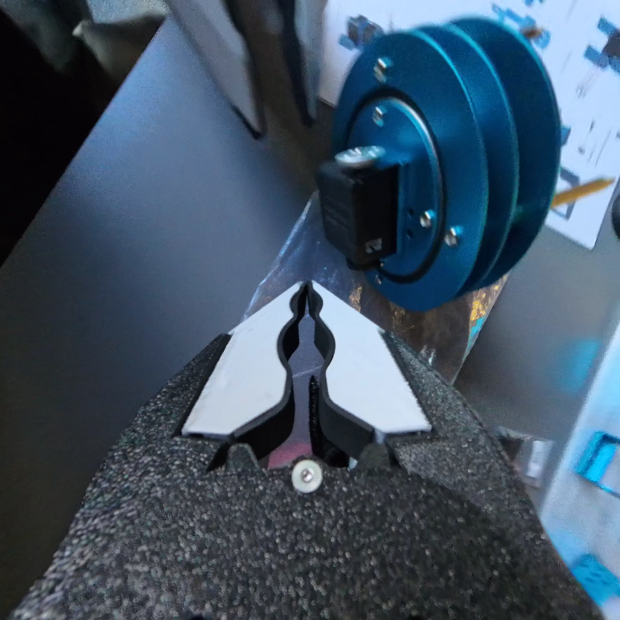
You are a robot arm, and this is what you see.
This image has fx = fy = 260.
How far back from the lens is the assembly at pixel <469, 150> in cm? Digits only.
8.1
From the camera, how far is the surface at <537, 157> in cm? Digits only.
8.5
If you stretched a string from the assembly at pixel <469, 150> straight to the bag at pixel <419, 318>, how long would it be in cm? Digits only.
14.0
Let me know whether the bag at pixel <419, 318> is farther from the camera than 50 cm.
no
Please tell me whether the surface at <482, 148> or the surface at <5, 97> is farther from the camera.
surface at <5, 97>
